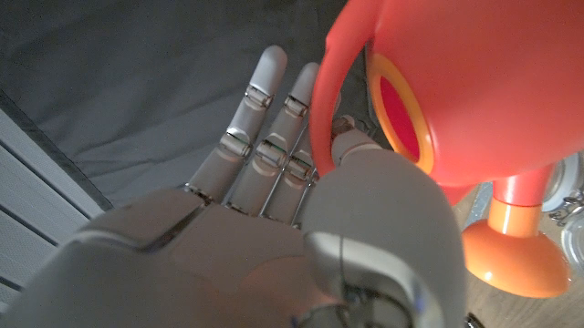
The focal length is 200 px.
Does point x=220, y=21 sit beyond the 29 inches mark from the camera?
No
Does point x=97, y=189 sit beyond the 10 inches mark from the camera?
Yes
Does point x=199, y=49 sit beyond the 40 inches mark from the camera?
No
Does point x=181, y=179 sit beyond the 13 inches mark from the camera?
Yes
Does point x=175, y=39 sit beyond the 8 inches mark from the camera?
Yes
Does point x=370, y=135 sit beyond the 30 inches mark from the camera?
No
